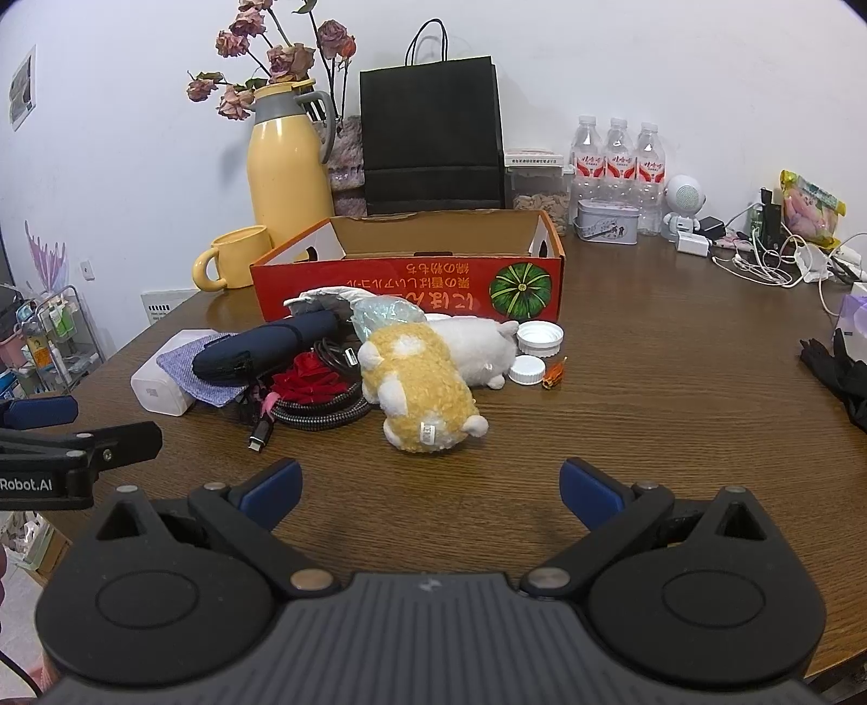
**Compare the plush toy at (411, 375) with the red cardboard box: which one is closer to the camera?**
Comparing the plush toy at (411, 375) with the red cardboard box, the nearer to the camera is the plush toy.

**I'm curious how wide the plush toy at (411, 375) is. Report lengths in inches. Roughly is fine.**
The breadth of the plush toy at (411, 375) is about 2 inches.

